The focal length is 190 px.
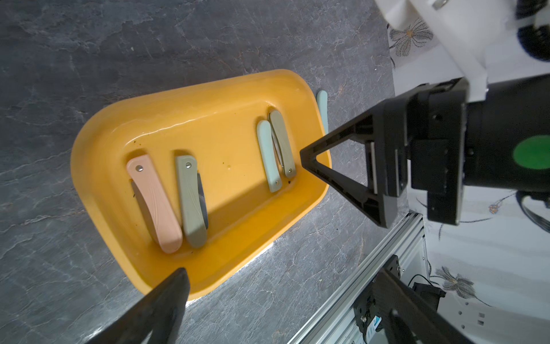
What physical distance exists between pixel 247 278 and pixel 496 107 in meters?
0.29

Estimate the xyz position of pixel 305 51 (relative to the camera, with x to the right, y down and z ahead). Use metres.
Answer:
(0.048, -0.197, 0.340)

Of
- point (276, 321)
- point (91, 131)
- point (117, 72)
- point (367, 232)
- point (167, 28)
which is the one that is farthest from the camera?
point (367, 232)

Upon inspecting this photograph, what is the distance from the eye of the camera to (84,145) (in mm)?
128

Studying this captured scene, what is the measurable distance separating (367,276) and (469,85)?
0.45 m

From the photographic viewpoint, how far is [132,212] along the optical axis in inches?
7.40

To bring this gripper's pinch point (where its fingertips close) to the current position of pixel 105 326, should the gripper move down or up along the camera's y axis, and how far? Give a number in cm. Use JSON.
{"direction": "down", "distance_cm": 8.8}

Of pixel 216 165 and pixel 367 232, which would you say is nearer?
pixel 216 165

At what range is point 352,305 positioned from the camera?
40.7 cm

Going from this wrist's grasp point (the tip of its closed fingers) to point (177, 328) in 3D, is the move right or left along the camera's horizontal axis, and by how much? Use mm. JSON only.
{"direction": "left", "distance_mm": 47}

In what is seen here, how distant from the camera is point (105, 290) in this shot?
0.597 ft

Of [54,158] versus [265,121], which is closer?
[54,158]

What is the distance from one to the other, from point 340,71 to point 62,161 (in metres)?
0.43

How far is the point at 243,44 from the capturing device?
268mm

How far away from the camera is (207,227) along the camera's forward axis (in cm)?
23.0

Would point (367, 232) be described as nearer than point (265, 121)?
No

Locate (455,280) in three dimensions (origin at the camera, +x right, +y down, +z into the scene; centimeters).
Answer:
(57.3, 33.3, 62.1)

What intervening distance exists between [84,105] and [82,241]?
0.12 metres

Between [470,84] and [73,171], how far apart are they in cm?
23.4

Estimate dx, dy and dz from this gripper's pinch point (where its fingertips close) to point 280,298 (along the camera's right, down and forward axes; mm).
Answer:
(2, 139, 210)

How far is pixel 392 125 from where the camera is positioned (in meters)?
0.10

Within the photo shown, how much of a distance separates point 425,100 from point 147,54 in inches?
9.83

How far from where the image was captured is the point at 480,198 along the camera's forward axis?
0.51 metres

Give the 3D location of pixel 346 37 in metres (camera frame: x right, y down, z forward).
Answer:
(0.144, -0.267, 0.411)

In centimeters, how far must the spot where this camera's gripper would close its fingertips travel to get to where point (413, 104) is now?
10.7

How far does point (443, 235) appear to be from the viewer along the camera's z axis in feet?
1.99

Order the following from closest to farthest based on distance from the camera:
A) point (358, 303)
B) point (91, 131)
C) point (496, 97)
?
point (496, 97) → point (91, 131) → point (358, 303)
